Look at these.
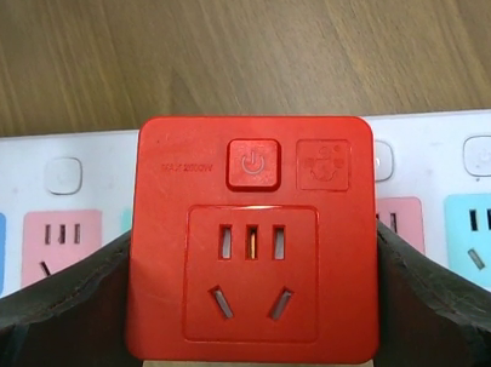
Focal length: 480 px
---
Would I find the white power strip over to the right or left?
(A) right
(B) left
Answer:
B
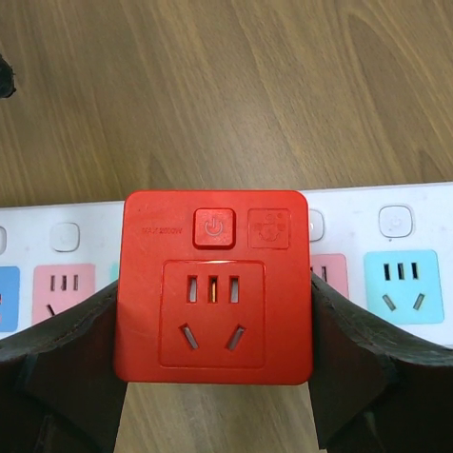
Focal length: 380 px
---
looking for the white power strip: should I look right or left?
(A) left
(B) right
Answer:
A
